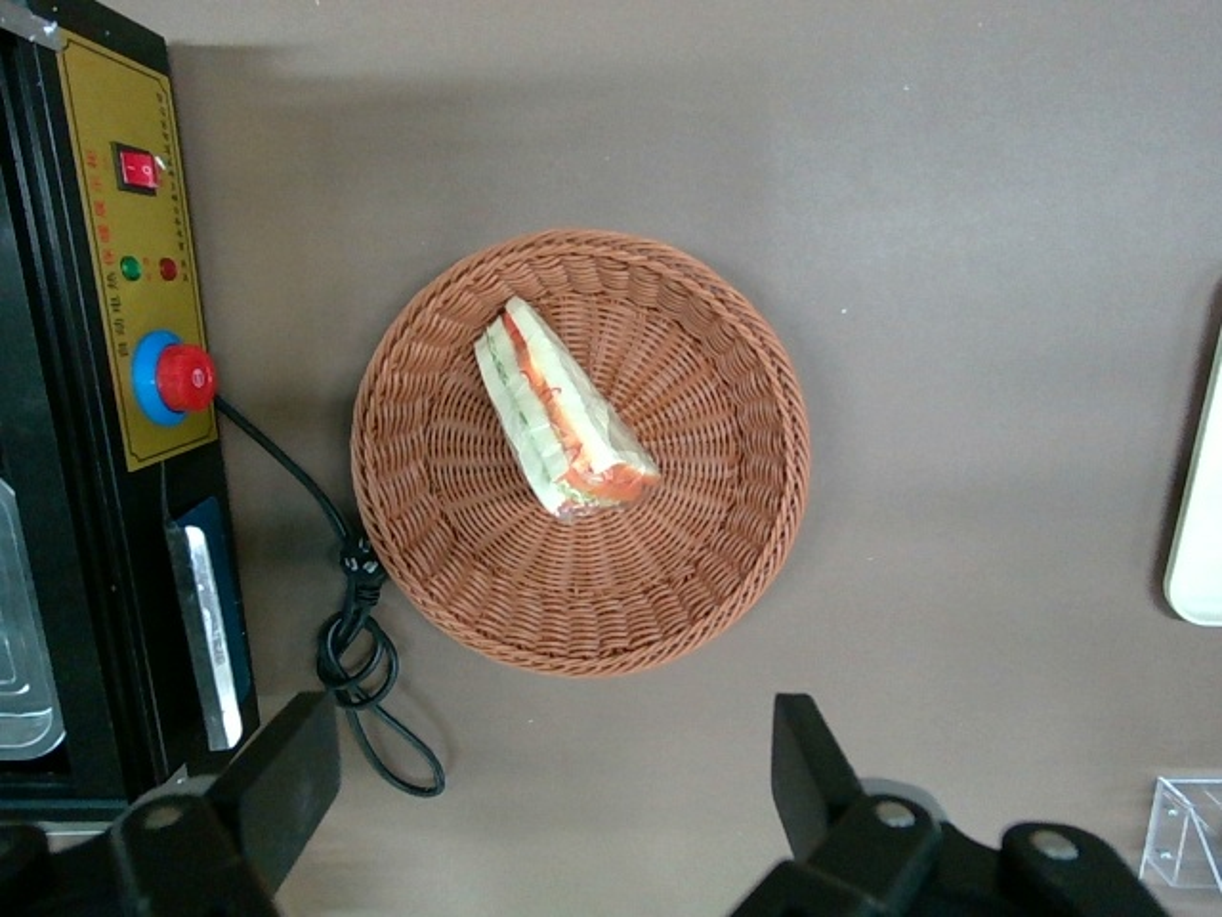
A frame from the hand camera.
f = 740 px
Operator: To close the gap between the sandwich and the red button located at (178,379) by moving only the sandwich, which way should the arm slide it in the image, left or right?
Robot: left
Operator: If the image were wrongly displayed as its mirror image, which way would one look from the sandwich to find the red button located at (178,379), left or right?
Robot: right
